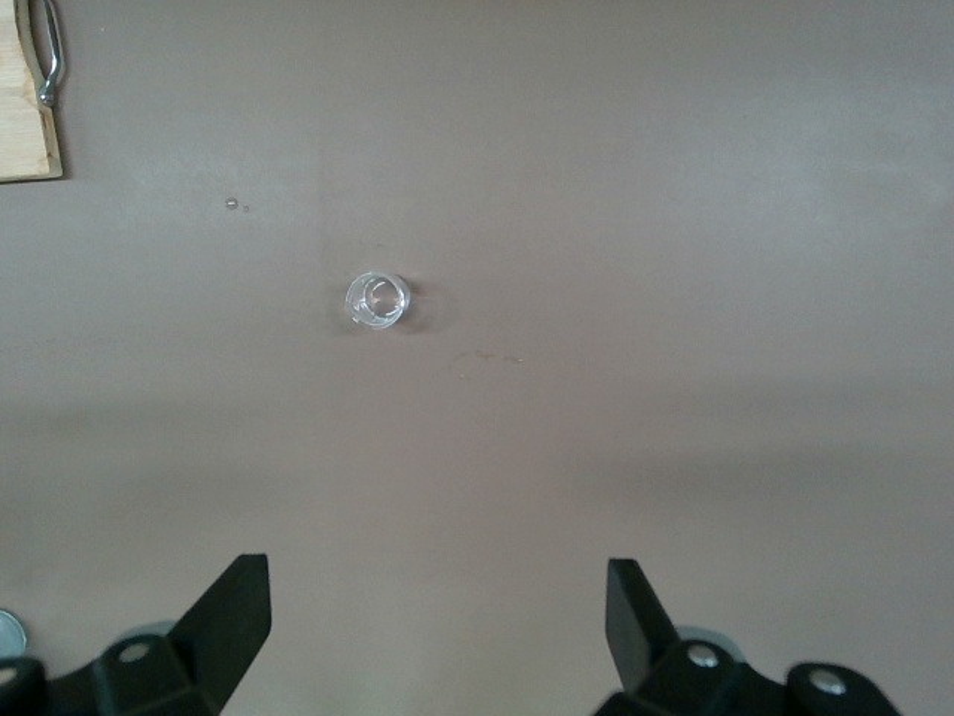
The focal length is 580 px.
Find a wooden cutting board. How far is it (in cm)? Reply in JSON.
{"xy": [27, 133], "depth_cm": 51.0}
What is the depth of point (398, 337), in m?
0.556
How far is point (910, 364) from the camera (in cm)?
55.5
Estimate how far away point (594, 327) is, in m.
0.551
